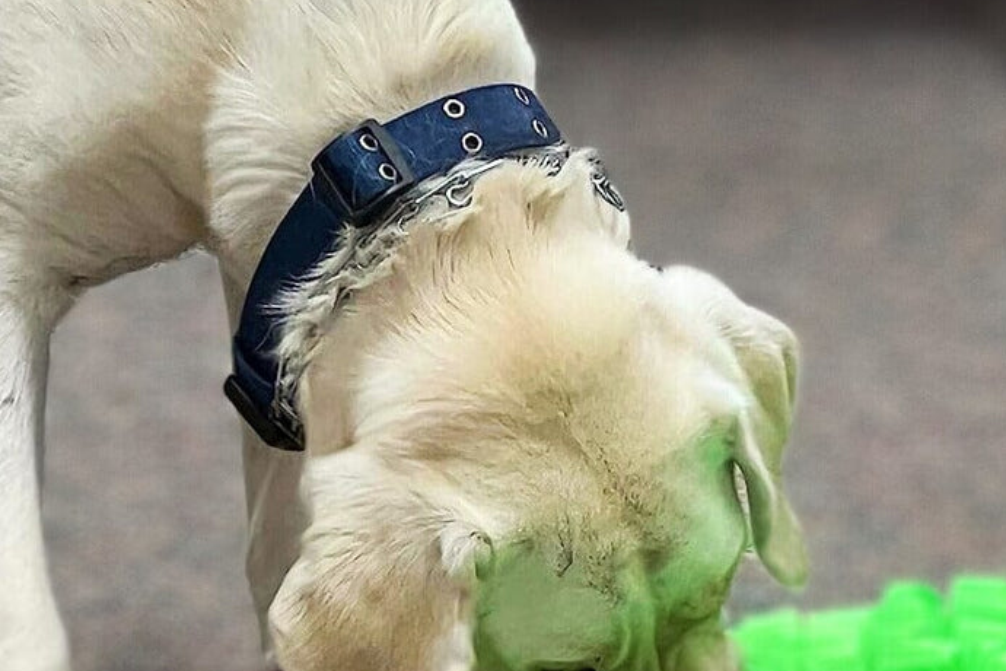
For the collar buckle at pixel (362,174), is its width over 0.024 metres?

yes

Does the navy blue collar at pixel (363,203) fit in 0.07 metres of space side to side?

yes

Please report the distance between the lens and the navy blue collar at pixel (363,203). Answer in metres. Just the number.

1.63

